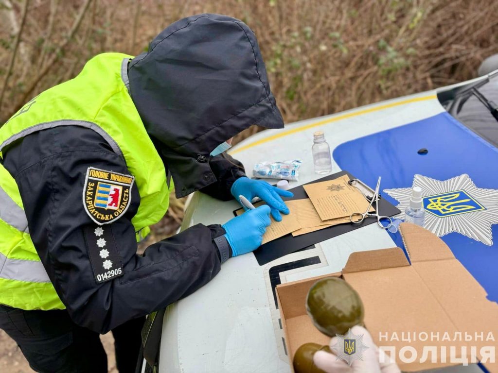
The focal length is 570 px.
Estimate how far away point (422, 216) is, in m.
1.165
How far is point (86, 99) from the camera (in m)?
1.104
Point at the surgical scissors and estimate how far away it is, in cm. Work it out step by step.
Position in the image: (371, 214)
Endpoints: (360, 223), (380, 177)
Apparent span = √((380 - 360)² + (223 - 177)²) = 50 px
True span ≈ 10.8 cm
Depth = focal length × true span / apparent span = 570 × 10.8 / 50 = 123.1 cm
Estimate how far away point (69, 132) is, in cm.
106.3
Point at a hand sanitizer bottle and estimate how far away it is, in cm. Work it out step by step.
Position in the image: (321, 154)
Endpoints: (318, 131), (324, 174)
Apparent span = √((324 - 318)² + (174 - 131)²) = 43 px
True span ≈ 10.7 cm
Depth = focal length × true span / apparent span = 570 × 10.7 / 43 = 141.8 cm
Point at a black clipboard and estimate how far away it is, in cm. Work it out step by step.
Position in the image: (317, 235)
Endpoints: (254, 254), (381, 198)
Apparent span = √((381 - 254)² + (254 - 198)²) = 139 px
True span ≈ 29.3 cm
Depth = focal length × true span / apparent span = 570 × 29.3 / 139 = 120.2 cm
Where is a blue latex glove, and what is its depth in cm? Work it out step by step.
Position in the image: (263, 194)
Endpoints: (234, 182), (288, 208)
Apparent span = √((288 - 234)² + (208 - 182)²) = 60 px
True span ≈ 14.1 cm
Depth = focal length × true span / apparent span = 570 × 14.1 / 60 = 133.9 cm
